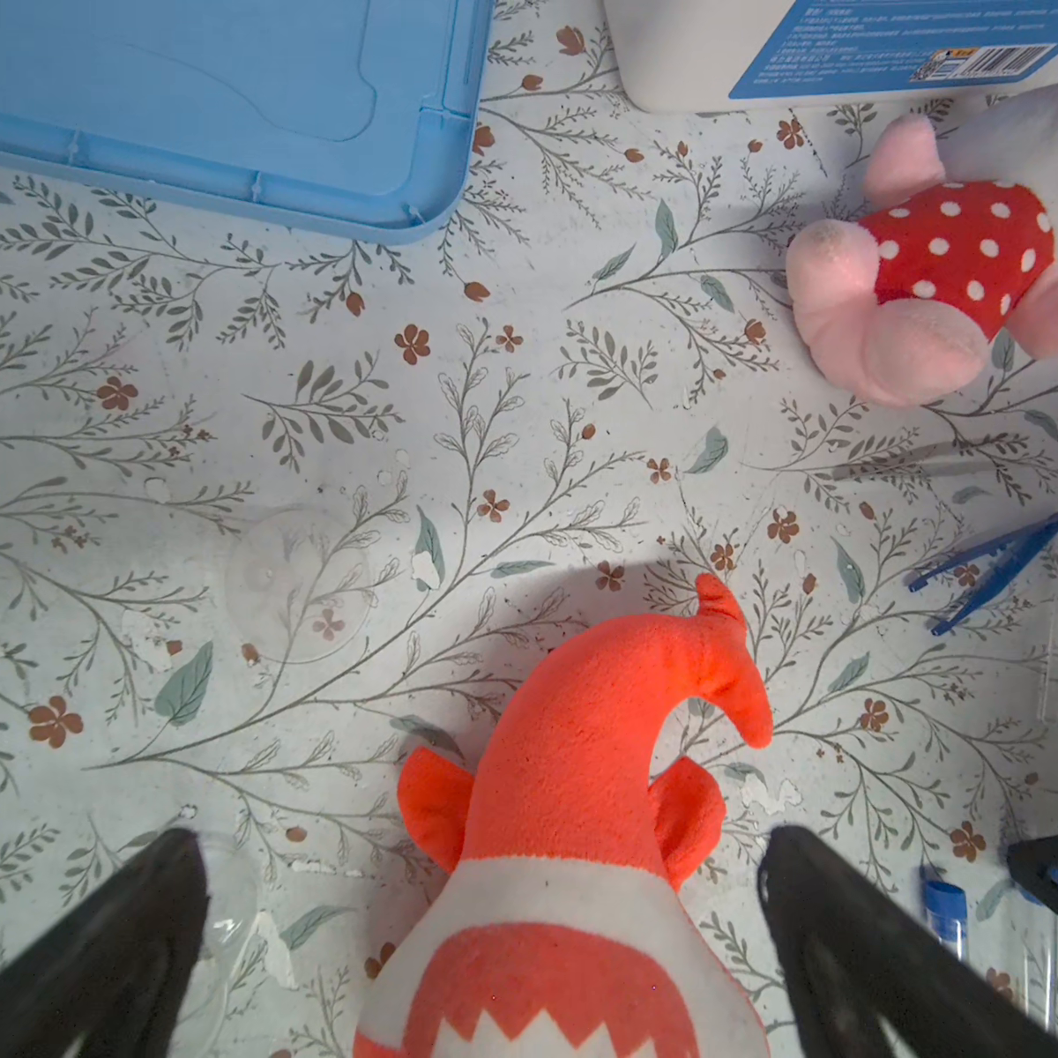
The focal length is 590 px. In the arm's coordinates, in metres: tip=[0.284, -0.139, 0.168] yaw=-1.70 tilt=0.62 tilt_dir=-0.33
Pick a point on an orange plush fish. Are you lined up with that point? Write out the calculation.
Orange plush fish: pixel (556, 957)
Going straight down, the gripper lands at: (433, 705)
Offset right in the image ~ 0.034 m
Offset up in the image ~ -0.056 m
Image right, in the arm's axes = (cos(yaw), sin(yaw)) = (cos(-1.70), sin(-1.70)) = (-0.129, -0.992)
Image up, in the arm's axes = (-sin(yaw), cos(yaw)) = (0.992, -0.129)
Move = offset right * image right + offset up * image up = 0.034 * (-0.129, -0.992) + (-0.056) * (0.992, -0.129) = (-0.060, -0.027) m
Target = tip + move = (0.284, -0.139) + (-0.060, -0.027) = (0.224, -0.166) m
Distance to move = sqrt((-0.060)**2 + (-0.027)**2) = 0.066 m
Lined up (within 0.02 m)? 0.066 >= 0.02, so no
